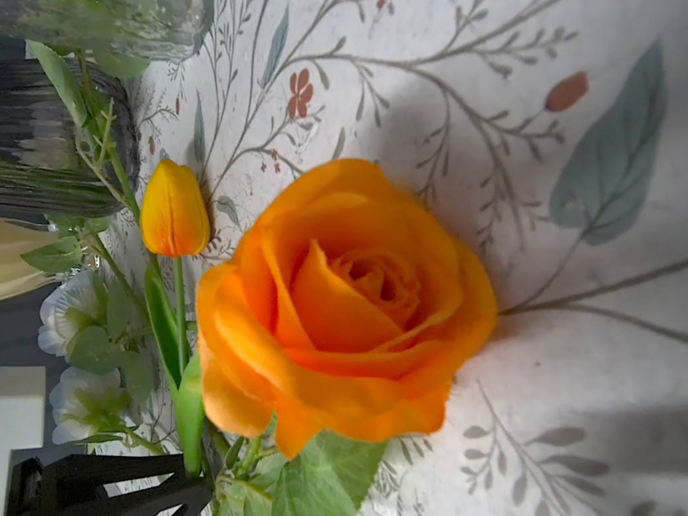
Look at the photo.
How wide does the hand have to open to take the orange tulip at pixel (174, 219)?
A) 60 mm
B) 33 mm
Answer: B
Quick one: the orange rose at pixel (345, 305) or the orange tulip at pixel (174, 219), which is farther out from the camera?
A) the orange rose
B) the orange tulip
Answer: B
